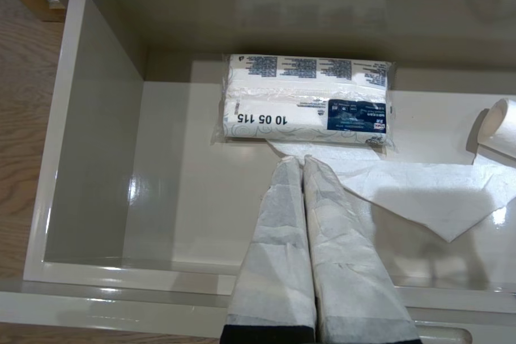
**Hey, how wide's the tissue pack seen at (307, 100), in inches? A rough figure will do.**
Best guess: 4 in.

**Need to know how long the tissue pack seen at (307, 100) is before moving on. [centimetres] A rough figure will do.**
Roughly 19 cm.

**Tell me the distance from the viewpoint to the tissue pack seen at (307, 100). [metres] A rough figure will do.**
About 0.42 m.

